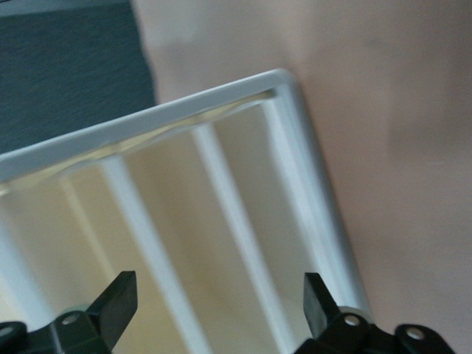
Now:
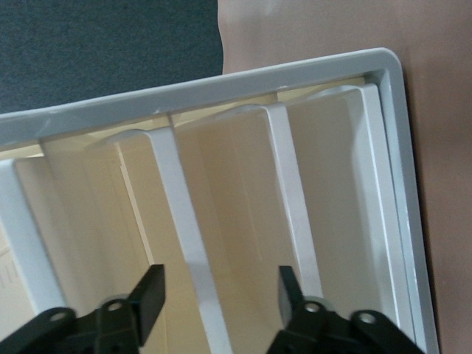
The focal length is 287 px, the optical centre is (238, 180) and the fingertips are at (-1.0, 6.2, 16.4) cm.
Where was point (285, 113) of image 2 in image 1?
[212, 128]
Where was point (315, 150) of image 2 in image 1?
[243, 154]
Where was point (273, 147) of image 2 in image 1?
[208, 155]
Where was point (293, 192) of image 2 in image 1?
[229, 188]
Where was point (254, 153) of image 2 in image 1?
[193, 163]
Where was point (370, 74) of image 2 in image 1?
[274, 88]
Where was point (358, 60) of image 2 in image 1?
[260, 80]
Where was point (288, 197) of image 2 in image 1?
[226, 193]
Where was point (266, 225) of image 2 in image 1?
[214, 221]
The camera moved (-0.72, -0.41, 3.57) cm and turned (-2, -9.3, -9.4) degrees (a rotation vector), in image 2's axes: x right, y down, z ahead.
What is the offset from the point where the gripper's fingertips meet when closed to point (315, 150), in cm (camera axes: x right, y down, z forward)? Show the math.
Match in image 1: (243, 154)
Lens distortion: small
With the camera's turn undone = (243, 154) rotated by (2, 9.3, 9.4) degrees = (295, 148)
Disparity in x = 295 - 315 = -20 px
Pixels from centre = 295 - 238 = 57 px
Depth = (focal length · move right - pixels from centre · move ahead) / disparity = (287 · (-0.72) - 57 · 3.57) / (-20) = (-206.64 - 203.49) / (-20) = -410.13 / (-20) = 20.5 cm
Right of the camera = (x - centre x) · depth / focal length = (315 - 238) · 20.5 / 287 = 5.5 cm
Down from the camera = (y - centre y) · depth / focal length = (150 - 180) · 20.5 / 287 = -2.1 cm
From the fingertips = (right, down, depth) - fingertips = (5.5, -2.1, 20.5) - (-1.0, 6.2, 16.4) = (6.5, -8.3, 4.1) cm
If I closed now, would that point be between the fingertips? no
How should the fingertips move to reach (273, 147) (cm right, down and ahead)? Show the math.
Match in image 1: (208, 155)
Lens distortion: small, but the parallax is too slight for a reliable depth
Estimated depth ≈ 17.0 cm
Right of the camera = (x - centre x) · depth / focal length = (273 - 238) · 17.0 / 287 = 2.1 cm
Down from the camera = (y - centre y) · depth / focal length = (147 - 180) · 17.0 / 287 = -2.0 cm
From the fingertips = (right, down, depth) - fingertips = (2.1, -2.0, 17.0) - (-1.0, 6.2, 16.4) = (3.1, -8.2, 0.6) cm
If I closed now, would that point be between the fingertips? no
